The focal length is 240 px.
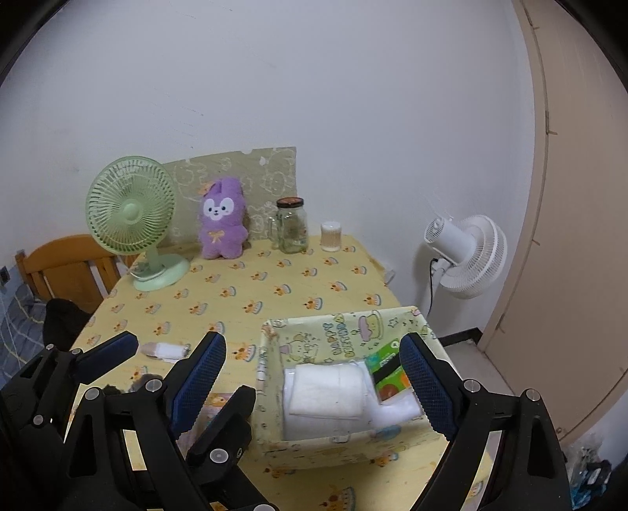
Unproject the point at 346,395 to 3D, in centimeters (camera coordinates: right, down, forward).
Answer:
(4.0, 14.7, 25.4)

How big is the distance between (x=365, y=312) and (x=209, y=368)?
0.728 ft

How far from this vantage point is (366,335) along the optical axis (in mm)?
294

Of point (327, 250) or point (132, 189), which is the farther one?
point (327, 250)

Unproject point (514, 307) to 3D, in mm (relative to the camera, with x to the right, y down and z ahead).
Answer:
(1013, 190, 890)

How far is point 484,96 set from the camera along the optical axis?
1.811 feet

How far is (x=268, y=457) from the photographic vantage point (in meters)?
0.148

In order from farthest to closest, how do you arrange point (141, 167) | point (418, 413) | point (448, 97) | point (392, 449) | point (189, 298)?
1. point (448, 97)
2. point (189, 298)
3. point (141, 167)
4. point (418, 413)
5. point (392, 449)

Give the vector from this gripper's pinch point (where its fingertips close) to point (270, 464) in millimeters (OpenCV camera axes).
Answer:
(-39, 142, 37)

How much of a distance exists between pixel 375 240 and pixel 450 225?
262 mm

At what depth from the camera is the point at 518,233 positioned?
869 millimetres

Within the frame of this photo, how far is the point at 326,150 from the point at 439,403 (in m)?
0.689

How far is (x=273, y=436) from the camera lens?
168 mm

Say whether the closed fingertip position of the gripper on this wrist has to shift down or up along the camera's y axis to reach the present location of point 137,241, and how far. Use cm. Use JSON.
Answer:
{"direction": "up", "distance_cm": 9.7}

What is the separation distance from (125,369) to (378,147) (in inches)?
32.40

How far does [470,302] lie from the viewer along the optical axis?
104.4 cm

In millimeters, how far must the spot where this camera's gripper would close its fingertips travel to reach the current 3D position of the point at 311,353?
183

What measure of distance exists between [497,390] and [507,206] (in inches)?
36.67

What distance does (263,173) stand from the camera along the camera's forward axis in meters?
0.646

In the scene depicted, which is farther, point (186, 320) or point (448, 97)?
point (448, 97)

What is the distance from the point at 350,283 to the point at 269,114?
19.74 inches

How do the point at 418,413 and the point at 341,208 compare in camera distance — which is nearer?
the point at 418,413

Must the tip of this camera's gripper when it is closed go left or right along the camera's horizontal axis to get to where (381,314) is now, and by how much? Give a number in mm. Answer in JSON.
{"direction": "right", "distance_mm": 83}

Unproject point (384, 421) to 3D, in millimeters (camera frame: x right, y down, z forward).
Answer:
(86, 181, 239)

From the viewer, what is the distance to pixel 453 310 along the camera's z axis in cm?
104.5

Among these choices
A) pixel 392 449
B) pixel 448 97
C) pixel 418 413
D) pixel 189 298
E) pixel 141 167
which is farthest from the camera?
pixel 448 97

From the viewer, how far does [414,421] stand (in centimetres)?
15.8
